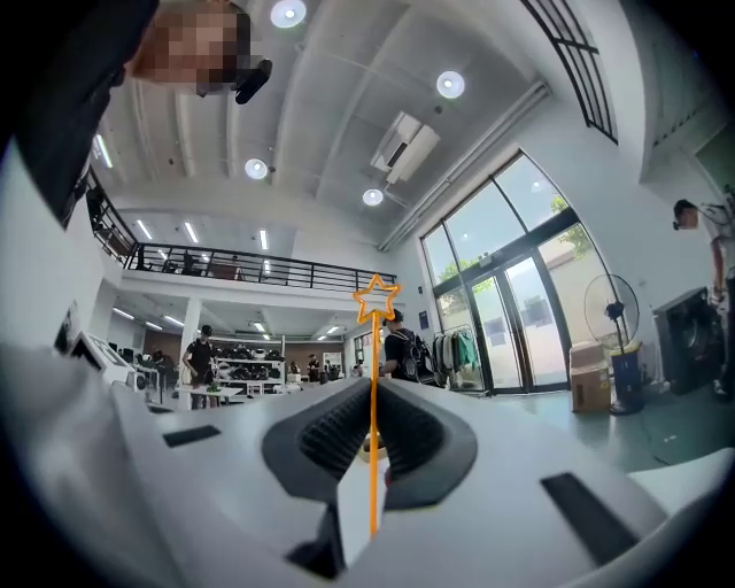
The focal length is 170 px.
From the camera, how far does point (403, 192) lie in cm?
495.7

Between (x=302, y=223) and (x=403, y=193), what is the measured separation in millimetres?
3410

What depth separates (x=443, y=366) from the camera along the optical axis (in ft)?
11.19

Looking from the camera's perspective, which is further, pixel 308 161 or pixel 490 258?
pixel 308 161

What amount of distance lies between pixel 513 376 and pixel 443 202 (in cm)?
435.0

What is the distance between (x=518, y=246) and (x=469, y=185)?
1955mm

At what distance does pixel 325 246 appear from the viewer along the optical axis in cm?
536.0

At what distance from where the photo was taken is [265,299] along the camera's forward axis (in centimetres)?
360.0

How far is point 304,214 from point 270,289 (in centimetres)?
308.3

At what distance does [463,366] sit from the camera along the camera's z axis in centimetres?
308.2

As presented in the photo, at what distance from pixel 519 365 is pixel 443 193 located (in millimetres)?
4400

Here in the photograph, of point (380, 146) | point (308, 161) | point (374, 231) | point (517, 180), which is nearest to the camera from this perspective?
point (517, 180)

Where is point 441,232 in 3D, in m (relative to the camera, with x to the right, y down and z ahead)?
(1.978, -1.726, 4.679)

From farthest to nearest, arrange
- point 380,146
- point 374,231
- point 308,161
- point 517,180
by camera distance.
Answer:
point 374,231 > point 308,161 > point 380,146 > point 517,180

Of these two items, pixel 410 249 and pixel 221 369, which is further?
pixel 410 249

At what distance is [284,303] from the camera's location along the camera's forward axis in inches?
148.21

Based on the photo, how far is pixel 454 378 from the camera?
12.399ft

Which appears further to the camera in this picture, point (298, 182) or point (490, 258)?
point (298, 182)

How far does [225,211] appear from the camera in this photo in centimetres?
429.6

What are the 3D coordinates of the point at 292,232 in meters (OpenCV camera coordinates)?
(-2.772, -2.036, 5.425)

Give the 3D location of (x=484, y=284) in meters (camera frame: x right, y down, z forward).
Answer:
(2.443, -0.172, 3.439)

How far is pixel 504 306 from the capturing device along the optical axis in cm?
296.8

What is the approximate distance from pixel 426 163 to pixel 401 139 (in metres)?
1.64
